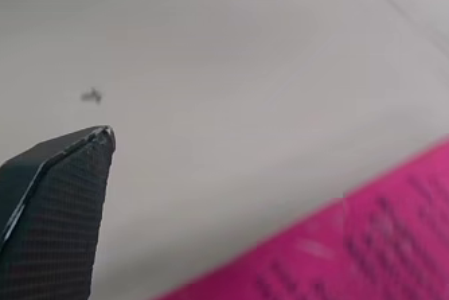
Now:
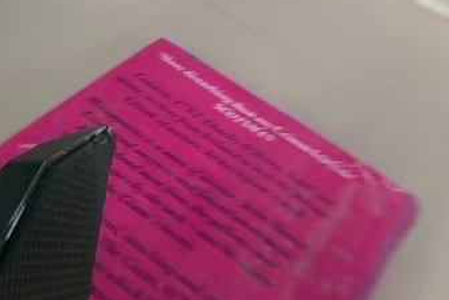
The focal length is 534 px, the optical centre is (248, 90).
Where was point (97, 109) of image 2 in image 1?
[386, 208]
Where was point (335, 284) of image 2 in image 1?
out of view
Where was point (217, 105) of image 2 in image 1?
out of view
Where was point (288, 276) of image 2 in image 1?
out of view
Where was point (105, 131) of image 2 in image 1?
on the gripper
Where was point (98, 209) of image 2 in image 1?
on the gripper
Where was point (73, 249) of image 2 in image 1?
on the gripper
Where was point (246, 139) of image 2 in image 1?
out of view
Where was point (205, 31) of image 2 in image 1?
out of view
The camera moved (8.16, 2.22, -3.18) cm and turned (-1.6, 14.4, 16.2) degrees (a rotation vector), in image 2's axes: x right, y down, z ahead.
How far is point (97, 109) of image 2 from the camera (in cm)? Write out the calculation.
Match in image 1: (386, 208)
Lens distortion: small
Corrected for the turn = (386, 208) rotated by (1.6, -14.4, -16.2) degrees = (274, 166)
Parallax in x = 274 - 97 = 177 px
Pixels from centre = 274 - 248 = 26 px
Depth = (focal length · move right - pixels from centre · move ahead) / parallax = (534 · 8.16 - 26 · (-3.18)) / 177 = (4357.44 - (-82.68)) / 177 = 4440.12 / 177 = 25.1 cm
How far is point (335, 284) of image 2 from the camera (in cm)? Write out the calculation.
Match in image 1: out of view, so can't triangulate
Estimated depth ≈ 21.5 cm
